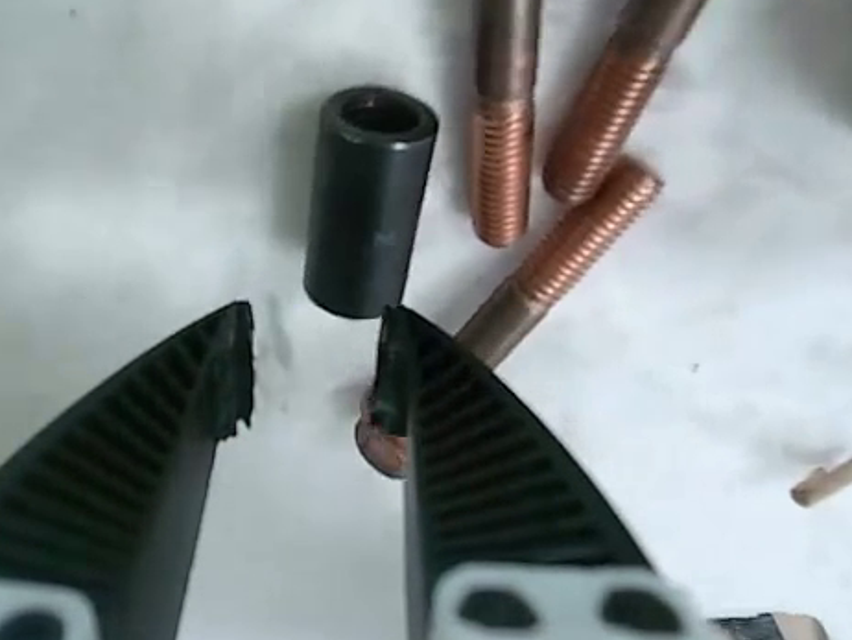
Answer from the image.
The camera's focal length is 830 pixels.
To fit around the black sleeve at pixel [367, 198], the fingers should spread 2 cm.
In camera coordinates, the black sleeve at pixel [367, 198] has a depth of 13 cm.
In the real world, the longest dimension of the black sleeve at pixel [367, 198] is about 4 cm.
